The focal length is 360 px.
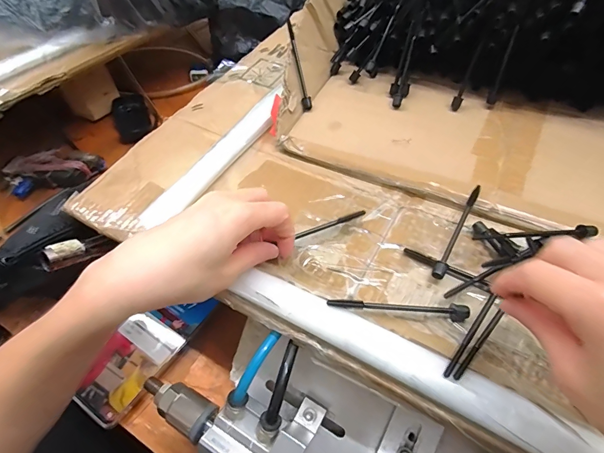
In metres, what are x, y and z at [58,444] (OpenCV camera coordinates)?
(-0.279, 0.250, 0.414)

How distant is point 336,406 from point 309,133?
262 mm

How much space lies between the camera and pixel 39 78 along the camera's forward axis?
0.473 metres

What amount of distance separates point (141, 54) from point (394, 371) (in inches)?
32.30

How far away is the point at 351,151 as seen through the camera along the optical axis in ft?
1.191

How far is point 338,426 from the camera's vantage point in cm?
29.8

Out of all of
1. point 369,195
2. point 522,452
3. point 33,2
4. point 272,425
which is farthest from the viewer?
point 33,2

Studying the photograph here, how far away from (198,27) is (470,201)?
2.763 feet

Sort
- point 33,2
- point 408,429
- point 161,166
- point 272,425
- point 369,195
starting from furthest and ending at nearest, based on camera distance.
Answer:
point 33,2 → point 161,166 → point 369,195 → point 408,429 → point 272,425

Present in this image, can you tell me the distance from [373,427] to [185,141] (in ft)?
1.089

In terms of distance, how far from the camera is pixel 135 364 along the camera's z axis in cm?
36.6

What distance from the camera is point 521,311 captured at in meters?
0.203

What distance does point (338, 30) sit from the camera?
436mm

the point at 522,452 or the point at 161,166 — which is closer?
the point at 522,452

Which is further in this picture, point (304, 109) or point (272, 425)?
point (304, 109)

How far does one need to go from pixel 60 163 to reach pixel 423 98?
50.1 centimetres

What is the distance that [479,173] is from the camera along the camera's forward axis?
12.92 inches

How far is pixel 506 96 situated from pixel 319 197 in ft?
0.785

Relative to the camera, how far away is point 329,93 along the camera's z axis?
42.0cm

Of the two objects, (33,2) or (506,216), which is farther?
(33,2)

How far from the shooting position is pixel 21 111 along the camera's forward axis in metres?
0.630

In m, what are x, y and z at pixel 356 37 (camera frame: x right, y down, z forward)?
(0.061, -0.210, 0.401)

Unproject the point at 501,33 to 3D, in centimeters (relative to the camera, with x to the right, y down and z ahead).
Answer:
(19.0, -18.3, 34.4)
